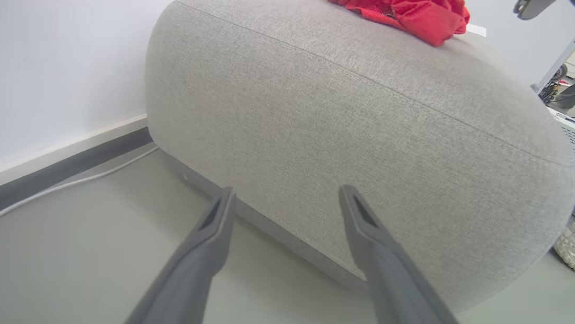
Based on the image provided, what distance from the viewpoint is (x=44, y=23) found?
350 millimetres

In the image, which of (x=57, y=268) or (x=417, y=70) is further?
(x=57, y=268)

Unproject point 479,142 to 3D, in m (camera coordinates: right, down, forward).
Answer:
(0.163, -0.017, 0.211)

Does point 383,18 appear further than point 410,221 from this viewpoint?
Yes

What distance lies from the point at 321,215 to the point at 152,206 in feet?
1.082

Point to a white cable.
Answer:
[54,189]

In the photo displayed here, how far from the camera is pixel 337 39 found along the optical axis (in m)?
0.268

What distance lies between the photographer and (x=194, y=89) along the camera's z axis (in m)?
0.314

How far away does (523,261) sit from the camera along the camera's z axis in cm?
21.9

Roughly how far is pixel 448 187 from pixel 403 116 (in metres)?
0.074

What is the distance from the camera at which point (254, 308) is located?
0.367 meters

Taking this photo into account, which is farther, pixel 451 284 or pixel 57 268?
pixel 57 268

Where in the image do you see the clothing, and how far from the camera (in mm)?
[402,0], 308 mm

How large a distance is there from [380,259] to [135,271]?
1.331 feet

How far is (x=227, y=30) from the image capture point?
28.4 cm

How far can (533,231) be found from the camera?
207 mm

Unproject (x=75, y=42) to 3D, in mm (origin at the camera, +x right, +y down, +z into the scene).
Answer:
(-329, -185, 397)

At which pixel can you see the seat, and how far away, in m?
(350,121), 0.242 m

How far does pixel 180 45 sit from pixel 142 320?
32.0 cm

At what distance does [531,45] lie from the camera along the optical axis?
1.197 metres
